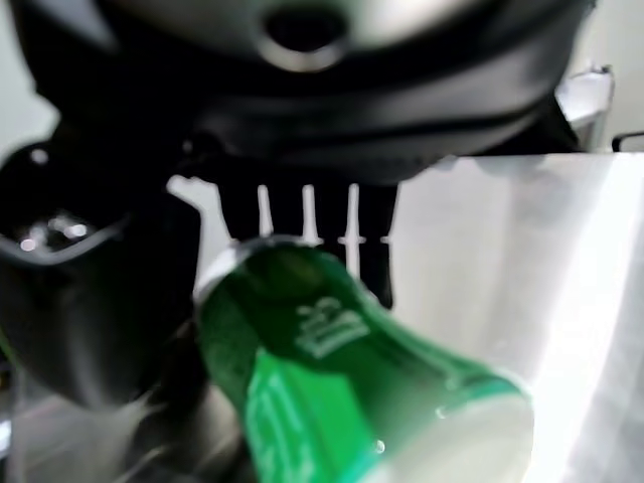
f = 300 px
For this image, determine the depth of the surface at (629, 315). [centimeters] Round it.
15 centimeters
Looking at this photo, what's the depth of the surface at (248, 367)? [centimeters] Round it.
8 centimeters
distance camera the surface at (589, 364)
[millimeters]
135 millimeters
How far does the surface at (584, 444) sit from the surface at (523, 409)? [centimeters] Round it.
9 centimeters
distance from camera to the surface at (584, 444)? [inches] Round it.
4 inches
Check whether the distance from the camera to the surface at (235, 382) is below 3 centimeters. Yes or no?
no
